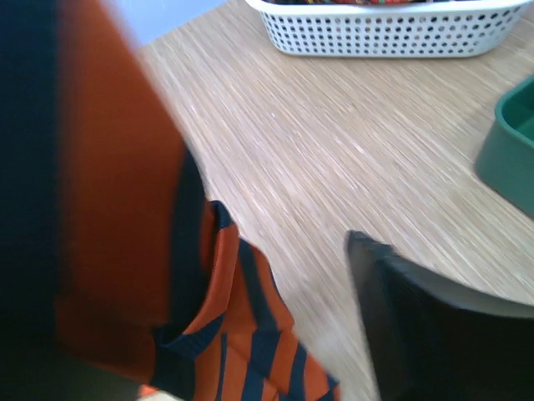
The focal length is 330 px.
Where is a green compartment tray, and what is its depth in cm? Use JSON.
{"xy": [505, 160], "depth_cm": 27.9}
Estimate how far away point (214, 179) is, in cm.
38.9
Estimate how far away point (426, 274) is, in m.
0.095
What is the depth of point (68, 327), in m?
0.069
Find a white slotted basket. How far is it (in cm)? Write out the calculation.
Location: (451, 28)
Opposite edges: (266, 28), (511, 28)
Apparent span = 511 - 266 = 245 px
True span ~ 28.6 cm
Depth = focal length * true span / apparent span = 330 * 28.6 / 245 = 38.5 cm
